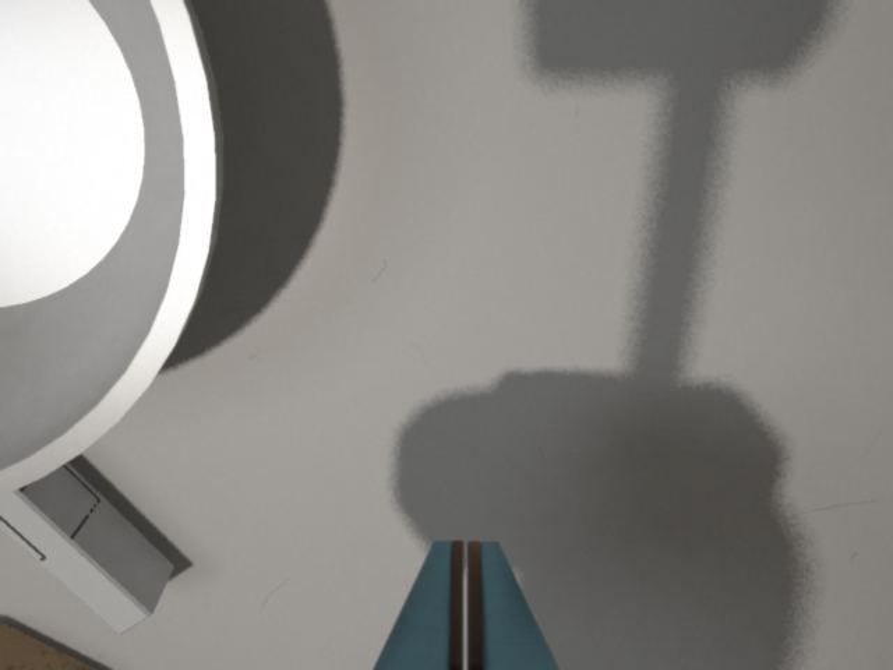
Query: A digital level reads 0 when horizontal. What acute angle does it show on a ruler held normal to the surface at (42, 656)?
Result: around 0°
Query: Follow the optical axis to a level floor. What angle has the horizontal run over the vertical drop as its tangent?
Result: around 19°
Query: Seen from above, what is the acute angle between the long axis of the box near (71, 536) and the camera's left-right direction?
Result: around 56°
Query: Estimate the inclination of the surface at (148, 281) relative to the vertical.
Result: around 31°
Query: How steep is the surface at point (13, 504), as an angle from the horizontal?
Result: around 1°
